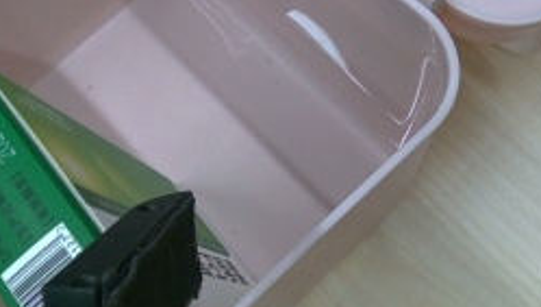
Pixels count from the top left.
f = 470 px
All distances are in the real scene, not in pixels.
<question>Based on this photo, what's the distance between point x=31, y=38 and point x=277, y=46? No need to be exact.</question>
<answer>Around 14cm.</answer>
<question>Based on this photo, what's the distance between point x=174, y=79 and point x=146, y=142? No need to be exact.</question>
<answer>Around 4cm.</answer>
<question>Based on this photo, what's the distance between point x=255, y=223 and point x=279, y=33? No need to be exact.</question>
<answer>Around 11cm.</answer>
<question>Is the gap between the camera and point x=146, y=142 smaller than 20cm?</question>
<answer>No.</answer>
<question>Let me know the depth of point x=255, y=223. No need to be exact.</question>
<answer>Around 26cm.</answer>
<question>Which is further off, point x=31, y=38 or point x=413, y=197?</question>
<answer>Point x=31, y=38.</answer>
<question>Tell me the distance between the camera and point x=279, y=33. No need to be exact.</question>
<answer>Around 29cm.</answer>
